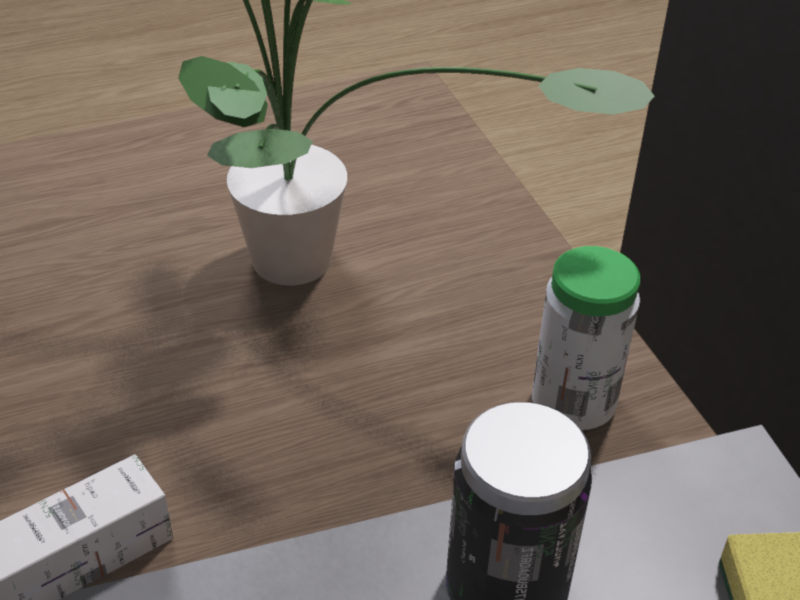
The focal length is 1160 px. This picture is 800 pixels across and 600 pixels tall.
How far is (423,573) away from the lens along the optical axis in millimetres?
717

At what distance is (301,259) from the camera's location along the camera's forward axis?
2.914 ft

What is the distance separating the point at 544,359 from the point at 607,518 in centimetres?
11.1

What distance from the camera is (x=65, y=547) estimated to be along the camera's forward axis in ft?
2.21

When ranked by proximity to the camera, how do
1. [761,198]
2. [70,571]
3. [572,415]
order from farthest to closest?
[761,198]
[572,415]
[70,571]

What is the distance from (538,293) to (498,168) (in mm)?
165

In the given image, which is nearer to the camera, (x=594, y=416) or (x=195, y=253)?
(x=594, y=416)

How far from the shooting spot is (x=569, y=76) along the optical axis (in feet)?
2.39

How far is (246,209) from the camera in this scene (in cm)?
85.6

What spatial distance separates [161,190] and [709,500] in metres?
0.52

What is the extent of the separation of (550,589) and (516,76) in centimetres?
31.6

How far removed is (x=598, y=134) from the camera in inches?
87.30

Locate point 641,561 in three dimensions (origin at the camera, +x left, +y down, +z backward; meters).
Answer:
(-0.151, 0.163, -0.726)

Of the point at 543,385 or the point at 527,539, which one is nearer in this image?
the point at 527,539

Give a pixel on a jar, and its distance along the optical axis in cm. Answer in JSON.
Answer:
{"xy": [518, 505], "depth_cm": 60.0}

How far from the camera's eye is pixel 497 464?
0.61 m

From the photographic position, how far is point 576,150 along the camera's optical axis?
2177 millimetres

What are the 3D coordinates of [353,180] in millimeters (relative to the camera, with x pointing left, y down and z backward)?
(40, -104, -1012)
